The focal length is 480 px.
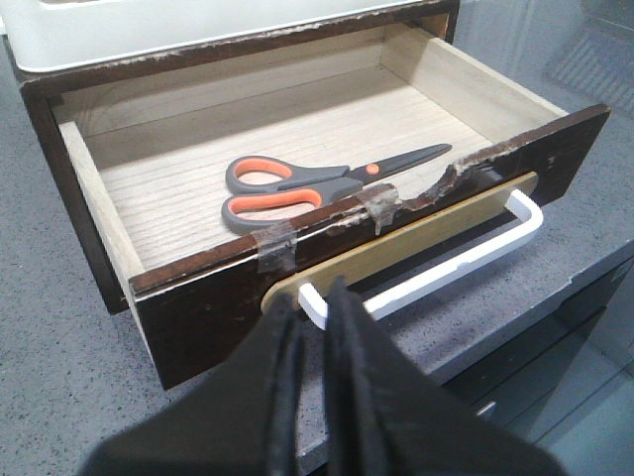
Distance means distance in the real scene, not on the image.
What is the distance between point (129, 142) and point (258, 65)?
12.7 centimetres

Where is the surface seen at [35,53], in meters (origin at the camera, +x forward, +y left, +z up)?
(0.275, 0.159, 0.091)

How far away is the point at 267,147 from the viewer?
1.281ft

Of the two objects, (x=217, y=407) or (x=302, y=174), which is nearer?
(x=217, y=407)

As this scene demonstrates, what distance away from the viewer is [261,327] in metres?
0.095

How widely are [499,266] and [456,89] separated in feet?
0.545

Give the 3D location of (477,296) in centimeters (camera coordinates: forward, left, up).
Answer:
(42.6, -14.0, -7.0)

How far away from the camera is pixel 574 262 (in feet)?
1.501

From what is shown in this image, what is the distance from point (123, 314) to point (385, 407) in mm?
389

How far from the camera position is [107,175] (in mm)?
357

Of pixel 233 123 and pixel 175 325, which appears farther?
pixel 233 123

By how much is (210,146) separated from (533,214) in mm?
240

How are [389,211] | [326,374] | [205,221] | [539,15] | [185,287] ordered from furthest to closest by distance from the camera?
[539,15], [205,221], [389,211], [185,287], [326,374]

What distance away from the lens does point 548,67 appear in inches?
30.38

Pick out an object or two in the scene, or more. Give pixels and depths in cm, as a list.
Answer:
- white handle (446, 267): 25.8 cm
- scissors (307, 183): 34.7 cm
- open drawer (198, 317): 22.1 cm

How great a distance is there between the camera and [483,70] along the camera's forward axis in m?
0.392

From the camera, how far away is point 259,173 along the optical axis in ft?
1.192

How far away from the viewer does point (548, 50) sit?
0.824 m
